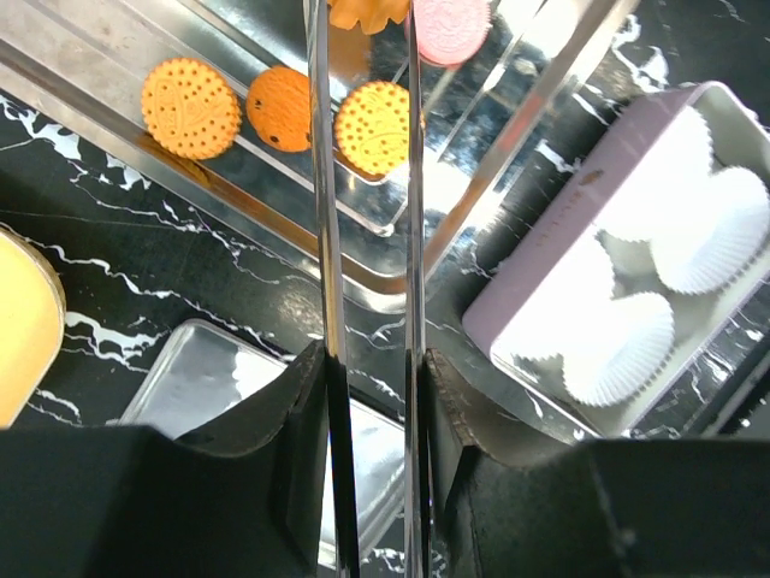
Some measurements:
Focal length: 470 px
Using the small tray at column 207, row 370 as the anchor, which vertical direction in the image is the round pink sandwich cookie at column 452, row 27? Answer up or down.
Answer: up
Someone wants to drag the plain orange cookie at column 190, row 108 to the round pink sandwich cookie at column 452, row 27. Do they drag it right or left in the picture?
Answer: right
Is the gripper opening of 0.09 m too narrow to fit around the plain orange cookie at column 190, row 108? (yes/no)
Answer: no
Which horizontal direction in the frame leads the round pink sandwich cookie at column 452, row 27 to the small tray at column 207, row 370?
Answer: left
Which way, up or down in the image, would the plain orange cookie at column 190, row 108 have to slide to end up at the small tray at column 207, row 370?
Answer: down
